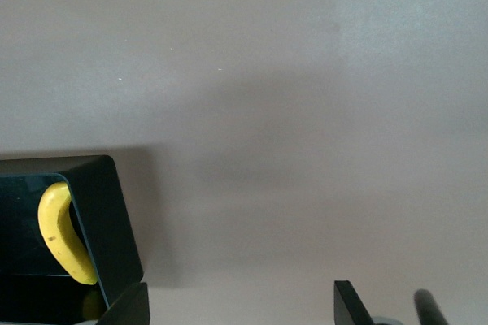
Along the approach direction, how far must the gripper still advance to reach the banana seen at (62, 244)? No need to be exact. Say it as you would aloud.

Two hundred eighty-seven millimetres.

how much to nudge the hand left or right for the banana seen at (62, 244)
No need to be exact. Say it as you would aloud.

Two hundred seventy-nine millimetres left.

